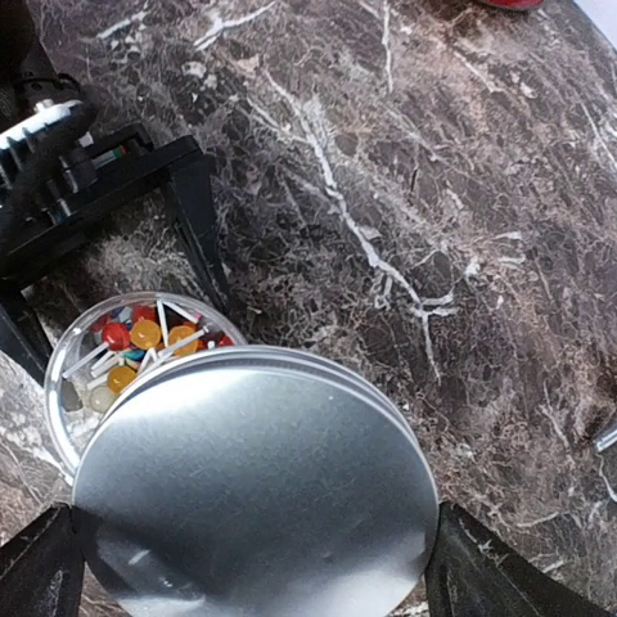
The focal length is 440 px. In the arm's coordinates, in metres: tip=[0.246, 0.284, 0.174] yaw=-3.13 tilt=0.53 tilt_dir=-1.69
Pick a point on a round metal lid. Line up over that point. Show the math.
Round metal lid: pixel (256, 482)
Spot straight below the gripper: (252, 532)
Error right in the image ≈ -0.001 m
Error up in the image ≈ 0.016 m
Image right, in the arm's axes = (cos(yaw), sin(yaw)) = (cos(-3.13), sin(-3.13)) = (-1.000, -0.012)
Image up, in the arm's axes = (-sin(yaw), cos(yaw)) = (0.012, -1.000)
Move = error right × image right + error up × image up = -0.001 × (-1.000, -0.012) + 0.016 × (0.012, -1.000) = (0.001, -0.016) m
Goal = tip + move = (0.246, 0.284) + (0.001, -0.016) = (0.247, 0.268) m
Length of the move = √(0.001² + (-0.016)²) = 0.016 m
Already lined up (within 0.02 m)? 0.016 < 0.02, so yes
